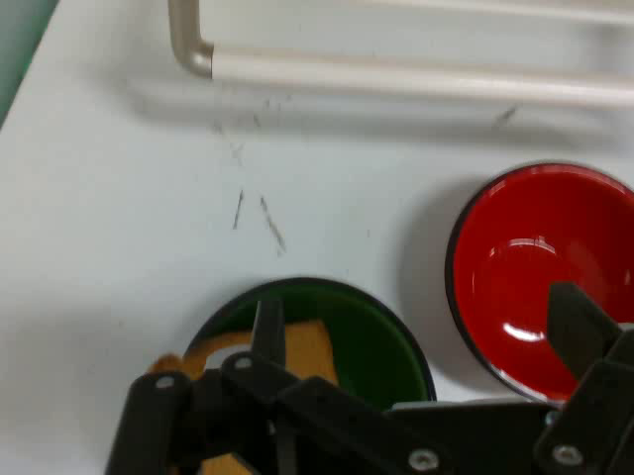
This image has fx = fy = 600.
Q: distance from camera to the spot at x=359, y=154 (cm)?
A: 43.6 cm
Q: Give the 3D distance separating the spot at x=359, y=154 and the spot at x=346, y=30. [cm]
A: 10.3 cm
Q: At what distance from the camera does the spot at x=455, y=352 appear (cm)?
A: 40.5 cm
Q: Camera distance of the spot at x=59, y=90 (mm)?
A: 425 mm
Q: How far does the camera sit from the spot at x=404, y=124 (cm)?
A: 44.6 cm
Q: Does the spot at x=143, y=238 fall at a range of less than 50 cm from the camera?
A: yes
